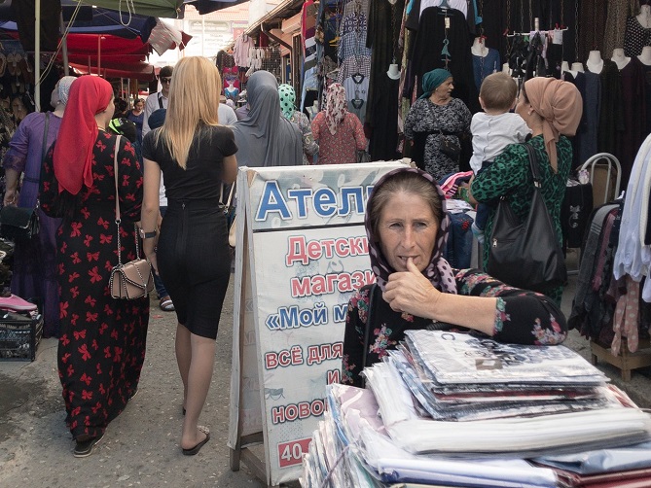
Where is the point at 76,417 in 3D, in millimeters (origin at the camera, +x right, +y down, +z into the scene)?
(-1387, 967, 3983)

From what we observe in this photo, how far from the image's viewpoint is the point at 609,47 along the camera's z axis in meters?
6.97

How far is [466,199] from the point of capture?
5632mm

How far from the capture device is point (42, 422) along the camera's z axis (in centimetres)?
437

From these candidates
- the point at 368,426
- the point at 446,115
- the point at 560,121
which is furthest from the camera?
the point at 446,115

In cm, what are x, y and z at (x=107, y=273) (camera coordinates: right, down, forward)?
(-125, 17, 409)

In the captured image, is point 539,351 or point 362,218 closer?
point 539,351

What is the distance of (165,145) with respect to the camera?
367 centimetres

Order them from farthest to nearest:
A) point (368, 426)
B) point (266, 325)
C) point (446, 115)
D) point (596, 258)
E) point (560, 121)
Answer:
point (446, 115)
point (596, 258)
point (560, 121)
point (266, 325)
point (368, 426)

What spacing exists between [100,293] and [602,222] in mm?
3203

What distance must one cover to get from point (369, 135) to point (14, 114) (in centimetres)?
449

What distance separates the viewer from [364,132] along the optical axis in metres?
8.42

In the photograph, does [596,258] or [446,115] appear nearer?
[596,258]

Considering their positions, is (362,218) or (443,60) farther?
(443,60)

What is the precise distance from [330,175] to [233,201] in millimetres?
1999

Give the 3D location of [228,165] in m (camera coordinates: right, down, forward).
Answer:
(-0.52, -0.42, 3.82)

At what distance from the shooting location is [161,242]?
378 centimetres

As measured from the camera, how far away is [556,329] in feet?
4.96

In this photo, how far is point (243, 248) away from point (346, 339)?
1.29 m

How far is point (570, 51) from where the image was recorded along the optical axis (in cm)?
707

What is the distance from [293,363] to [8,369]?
295cm

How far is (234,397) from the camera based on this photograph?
341 cm

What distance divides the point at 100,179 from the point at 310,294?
150 centimetres
